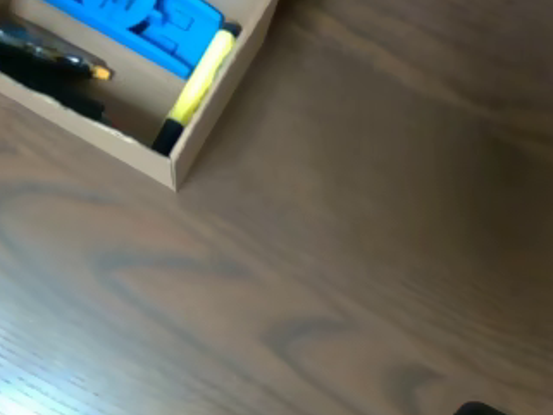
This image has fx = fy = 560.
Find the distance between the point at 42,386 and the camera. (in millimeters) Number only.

374

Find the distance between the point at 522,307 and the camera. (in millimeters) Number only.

441

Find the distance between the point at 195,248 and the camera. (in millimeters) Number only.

407

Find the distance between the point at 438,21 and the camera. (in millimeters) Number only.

463

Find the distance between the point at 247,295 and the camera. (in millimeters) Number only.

409

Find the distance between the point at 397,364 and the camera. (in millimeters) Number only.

419

